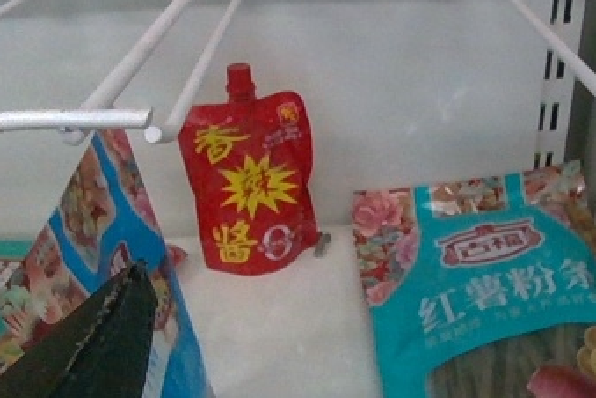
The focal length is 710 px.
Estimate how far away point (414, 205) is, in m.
0.60
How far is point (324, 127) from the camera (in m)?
0.58
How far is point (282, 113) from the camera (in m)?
0.52
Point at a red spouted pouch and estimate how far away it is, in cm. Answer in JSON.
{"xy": [245, 147], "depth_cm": 52.4}
